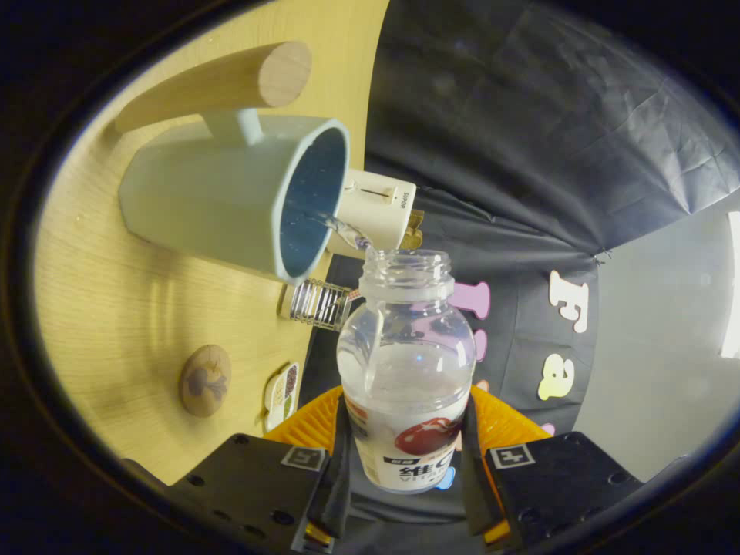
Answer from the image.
1. Tell me if the point at (294, 387) is farther away than the point at (241, 298).
Yes.
2. What's the depth of the point at (387, 378) in this frame in m?
About 0.086 m.
3. What is the distance between the camera and the point at (507, 335) in m?
About 0.878 m.
4. The point at (431, 241) — depth in m?
About 1.033 m.
